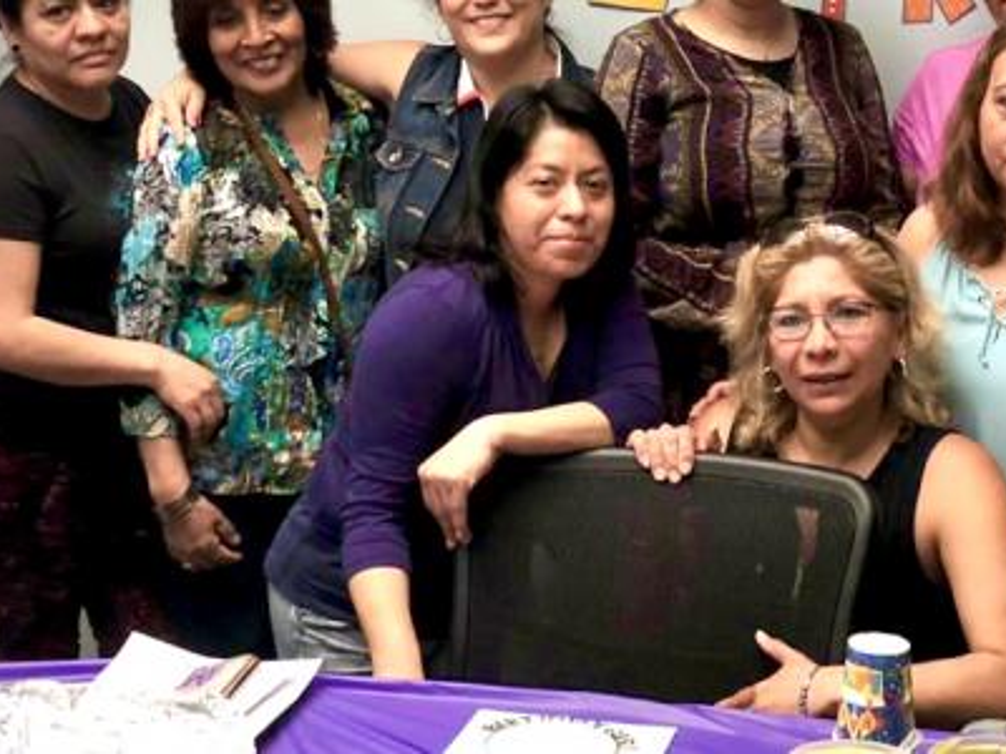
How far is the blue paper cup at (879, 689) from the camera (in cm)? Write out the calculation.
Edges: (874, 631), (874, 742)
True size: about 9.6 cm
Size in the image = 742 - 631 = 111 px
Focal length: about 1580 px
Depth = focal length * true size / size in the image = 1580 * 9.6 / 111 = 136.6 cm
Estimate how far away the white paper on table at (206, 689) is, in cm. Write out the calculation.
Edges: (103, 668), (301, 698)
True size: about 19.0 cm
Size in the image = sqrt((301 - 103)^2 + (698 - 668)^2) = 200 px
Depth = focal length * true size / size in the image = 1580 * 19.0 / 200 = 150.1 cm
